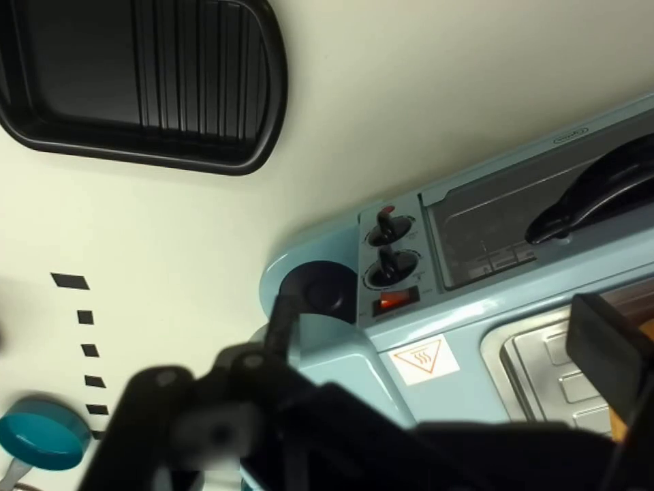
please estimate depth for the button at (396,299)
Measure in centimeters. The button at (396,299) sits about 30.5 cm away.
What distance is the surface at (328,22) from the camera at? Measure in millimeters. The surface at (328,22) sits about 396 mm away.
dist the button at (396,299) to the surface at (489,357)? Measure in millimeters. Somewhere around 65 mm.
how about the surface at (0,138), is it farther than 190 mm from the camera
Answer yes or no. Yes
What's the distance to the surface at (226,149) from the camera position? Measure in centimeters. Looks like 44.6 cm.
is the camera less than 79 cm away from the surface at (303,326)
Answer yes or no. Yes
